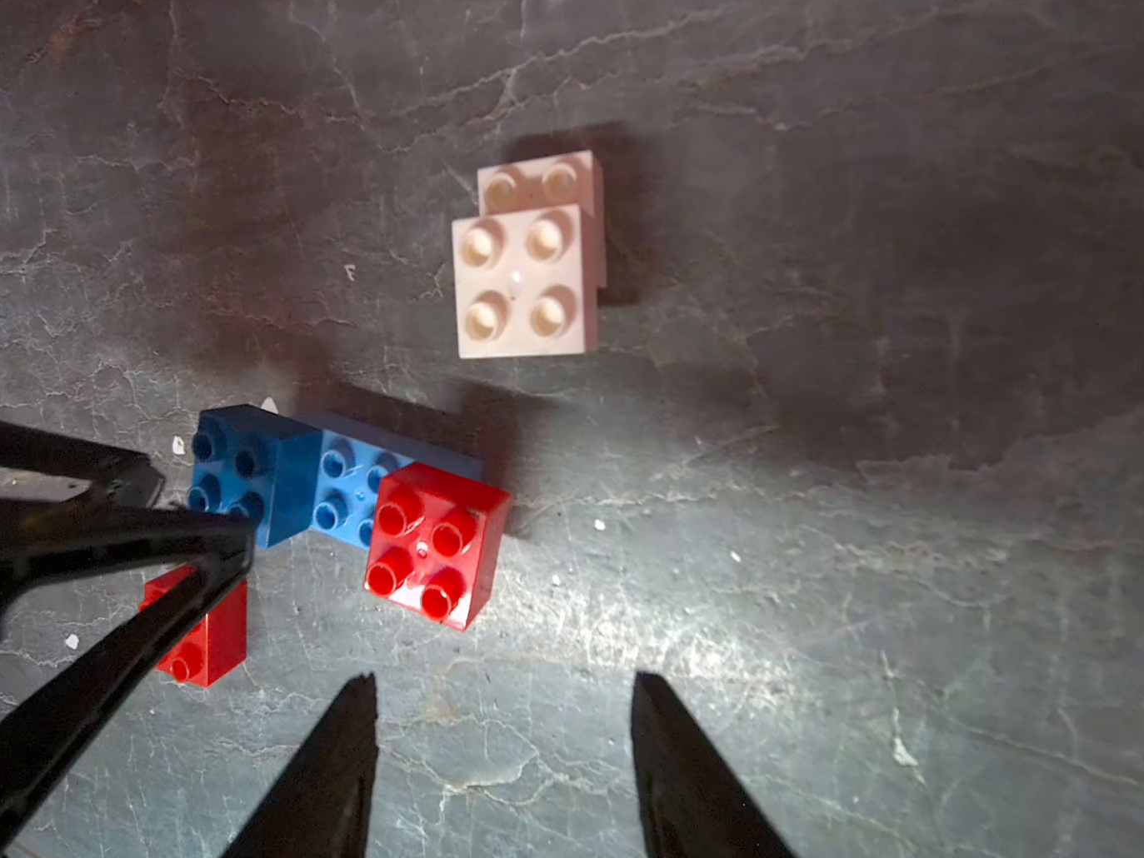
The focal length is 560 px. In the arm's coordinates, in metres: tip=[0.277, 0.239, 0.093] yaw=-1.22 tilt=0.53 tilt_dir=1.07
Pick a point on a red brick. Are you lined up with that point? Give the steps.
Red brick: at (437, 545)
Where the gripper would land: (596, 553)
Error right in the picture ≈ -0.033 m
Error up in the picture ≈ 0.011 m
Picture right, in the arm's axes = (cos(yaw), sin(yaw)) = (cos(-1.22), sin(-1.22)) = (0.344, -0.939)
Picture up, in the arm's axes = (-sin(yaw), cos(yaw)) = (0.939, 0.344)
Move = error right × picture right + error up × picture up = -0.033 × (0.344, -0.939) + 0.011 × (0.939, 0.344) = (-0.001, 0.035) m
Target = tip + move = (0.277, 0.239) + (-0.001, 0.035) = (0.276, 0.274) m
Length of the move = √((-0.001)² + 0.035²) = 0.035 m
Lined up (within 0.02 m)? 0.035 ≥ 0.02, so no
